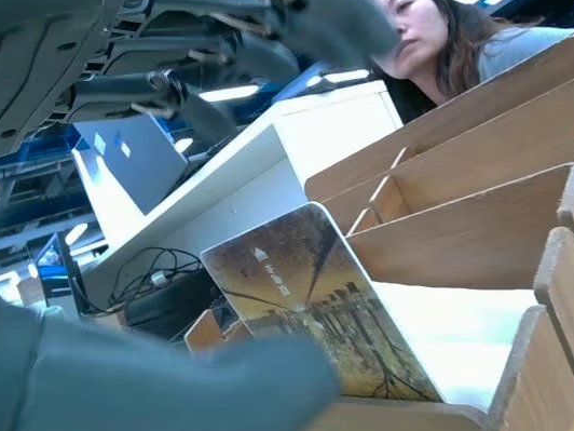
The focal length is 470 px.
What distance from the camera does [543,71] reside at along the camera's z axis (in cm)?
18.8

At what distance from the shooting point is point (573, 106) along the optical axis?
0.172m

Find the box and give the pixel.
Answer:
[513, 234]

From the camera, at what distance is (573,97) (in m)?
0.171

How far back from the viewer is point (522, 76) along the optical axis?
195 millimetres
